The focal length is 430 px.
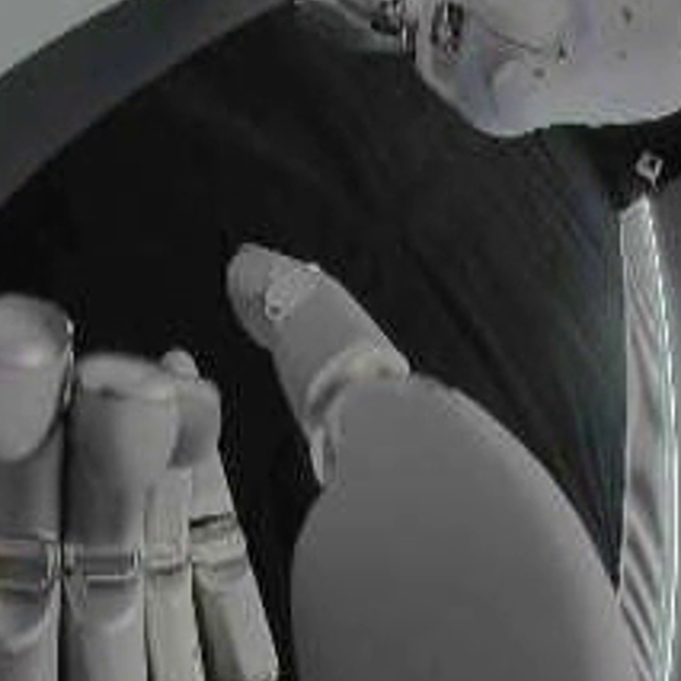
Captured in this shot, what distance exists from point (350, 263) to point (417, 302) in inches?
7.29

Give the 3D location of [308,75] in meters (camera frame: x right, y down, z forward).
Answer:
(-0.067, -0.539, 1.035)

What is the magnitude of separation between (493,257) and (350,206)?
530 millimetres

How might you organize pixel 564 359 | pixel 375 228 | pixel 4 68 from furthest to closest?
1. pixel 564 359
2. pixel 375 228
3. pixel 4 68

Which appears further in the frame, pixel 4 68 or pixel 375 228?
pixel 375 228

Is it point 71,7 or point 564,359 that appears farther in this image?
point 564,359

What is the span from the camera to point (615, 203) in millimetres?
2580

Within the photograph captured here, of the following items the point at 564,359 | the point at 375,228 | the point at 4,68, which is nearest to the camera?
the point at 4,68

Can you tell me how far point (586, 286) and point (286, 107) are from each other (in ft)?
4.527

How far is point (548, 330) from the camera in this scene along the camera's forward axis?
4.382 ft

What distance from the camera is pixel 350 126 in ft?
3.472

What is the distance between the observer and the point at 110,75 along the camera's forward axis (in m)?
0.328

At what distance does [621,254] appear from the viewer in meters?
2.255

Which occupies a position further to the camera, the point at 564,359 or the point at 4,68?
the point at 564,359

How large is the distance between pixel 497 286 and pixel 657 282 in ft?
4.684

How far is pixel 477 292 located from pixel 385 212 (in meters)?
0.319

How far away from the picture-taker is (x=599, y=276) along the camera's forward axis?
6.035 ft

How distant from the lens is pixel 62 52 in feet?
0.815

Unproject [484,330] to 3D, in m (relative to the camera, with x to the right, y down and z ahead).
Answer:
(0.375, -0.028, 1.111)

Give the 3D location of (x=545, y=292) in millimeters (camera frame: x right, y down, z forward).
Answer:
(696, -149, 1408)

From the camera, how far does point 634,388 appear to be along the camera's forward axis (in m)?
1.650

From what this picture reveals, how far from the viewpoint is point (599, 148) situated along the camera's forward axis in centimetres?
257.0

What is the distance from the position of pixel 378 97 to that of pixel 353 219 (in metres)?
0.424
